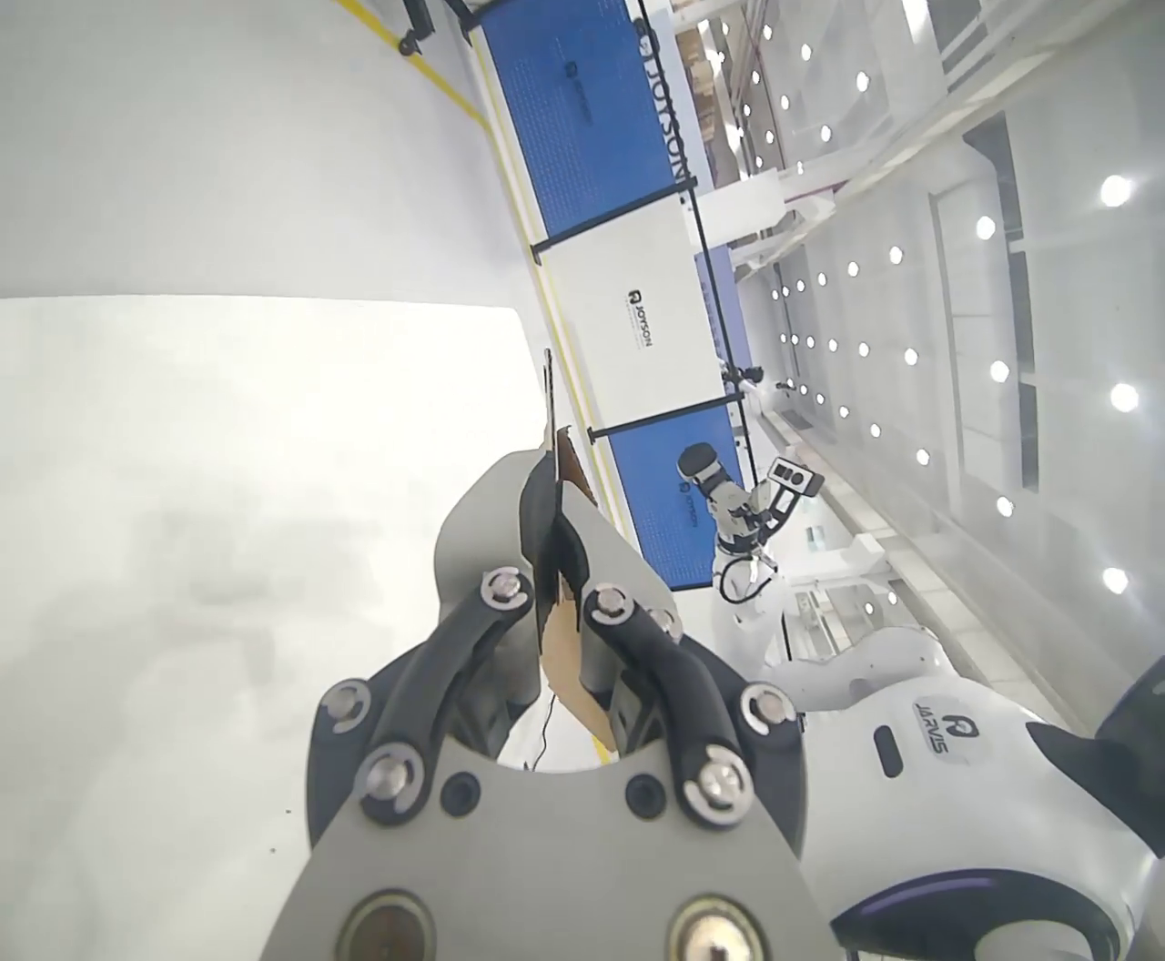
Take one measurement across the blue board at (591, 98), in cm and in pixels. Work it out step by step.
Physical size ≈ 91.5 cm
Edge pixels: (513, 123), (647, 81)
Size in the image = √((647 - 513)² + (123 - 81)²) = 140 px
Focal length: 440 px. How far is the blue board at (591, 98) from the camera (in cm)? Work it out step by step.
Distance = focal length × physical size / size in the image = 440 × 91.5 / 140 = 287.6 cm
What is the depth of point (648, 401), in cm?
326.3
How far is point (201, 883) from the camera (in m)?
0.222
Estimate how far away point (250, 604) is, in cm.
28.9
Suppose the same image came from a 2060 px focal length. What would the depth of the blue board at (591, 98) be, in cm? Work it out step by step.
Distance = focal length × physical size / size in the image = 2060 × 91.5 / 140 = 1346.4 cm
